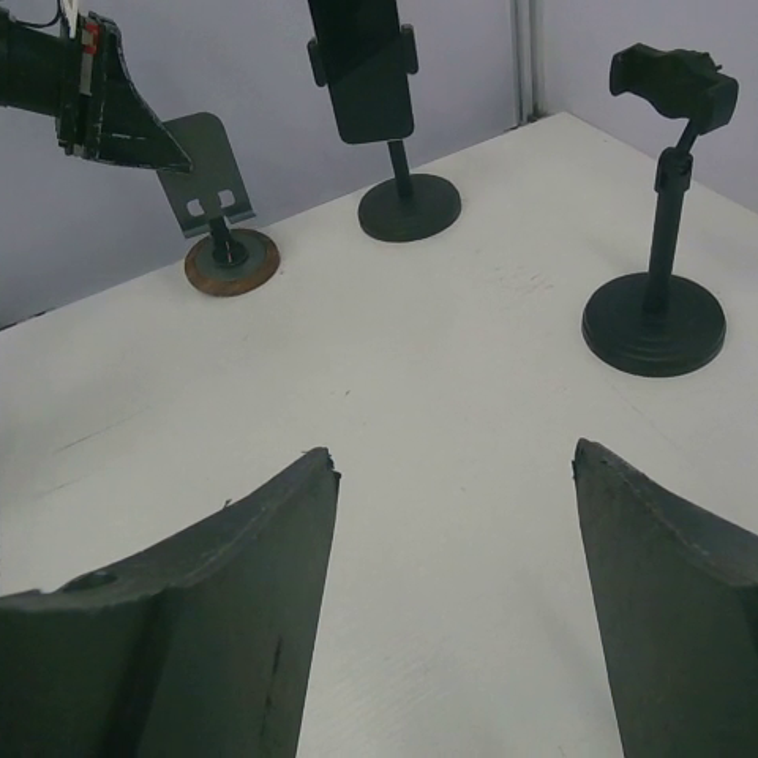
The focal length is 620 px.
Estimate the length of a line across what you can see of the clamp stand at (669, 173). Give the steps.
True size: about 22.0 cm
Edges: (649, 376), (682, 51)
Size in the image = sqrt((682 - 649)^2 + (376 - 51)^2) = 327 px
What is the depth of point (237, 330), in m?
0.567
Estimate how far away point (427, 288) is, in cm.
57.9
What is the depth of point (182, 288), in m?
0.626
